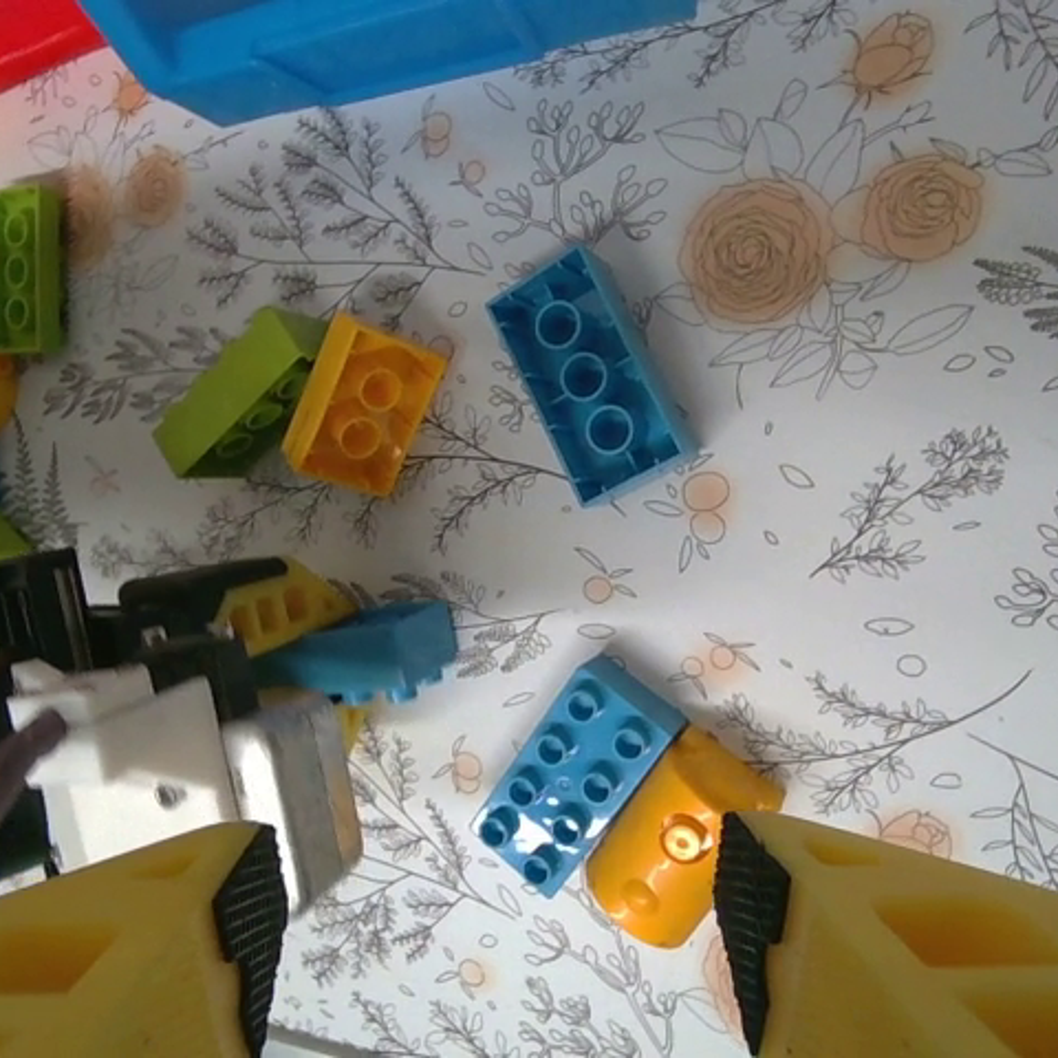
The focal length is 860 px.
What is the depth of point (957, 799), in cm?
21.7
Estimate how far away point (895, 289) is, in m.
0.22
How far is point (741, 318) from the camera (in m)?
0.23
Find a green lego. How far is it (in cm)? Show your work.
Pixel: (230, 419)
Edges: (180, 475), (319, 320)
Size in pixels = √((319 − 180)² + (475 − 320)²) = 208 px
Actual size ≈ 6.7 cm
Depth = focal length × actual size / size in pixels = 860 × 6.7 / 208 = 27.7 cm
